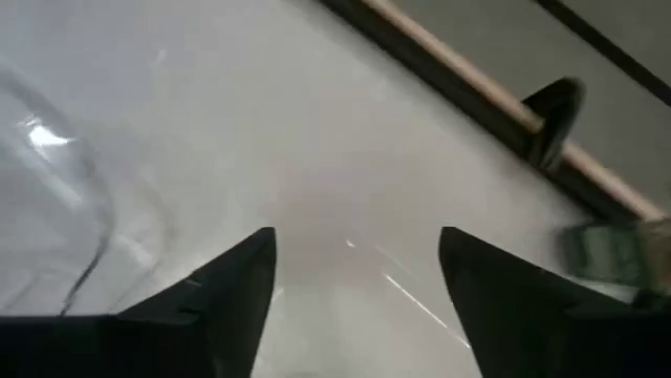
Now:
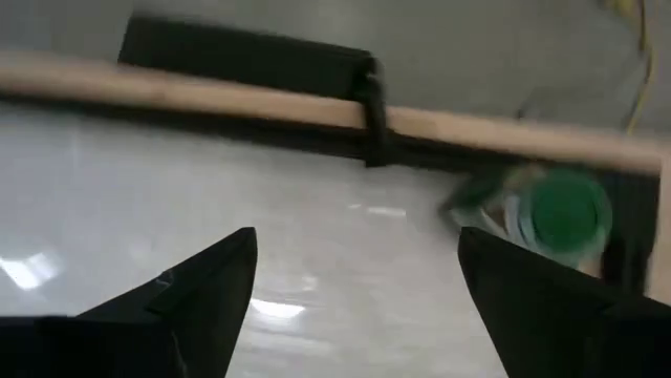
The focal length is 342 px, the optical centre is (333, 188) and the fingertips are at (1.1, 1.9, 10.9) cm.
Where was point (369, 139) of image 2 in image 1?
[540, 143]
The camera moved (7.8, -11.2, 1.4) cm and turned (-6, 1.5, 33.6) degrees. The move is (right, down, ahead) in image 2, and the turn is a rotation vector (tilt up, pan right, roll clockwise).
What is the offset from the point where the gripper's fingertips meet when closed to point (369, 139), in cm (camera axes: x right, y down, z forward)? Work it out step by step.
Match in image 1: (540, 143)
Lens distortion: small
Without the rotation = (540, 143) rotated by (6, -1.5, -33.6) degrees = (465, 1)
Shift in y = 1 - 139 = -138 px
Pixels from centre = 1 - 188 = -187 px
Depth = (focal length * move down - pixels from centre * move ahead) / shift = (342 * (-11.2) - (-187) * 1.4) / (-138) = (-3830.4 - (-261.8)) / (-138) = -3568.6 / (-138) = 25.9 cm
Right of the camera = (x - centre x) * depth / focal length = (369 - 333) * 25.9 / 342 = 2.7 cm
Down from the camera = (y - centre y) * depth / focal length = (139 - 188) * 25.9 / 342 = -3.7 cm
Offset = (right, down, depth) - fingertips = (2.7, -3.7, 25.9) - (1.1, 1.9, 10.9) = (1.6, -5.6, 15.0) cm
Between the fingers? no
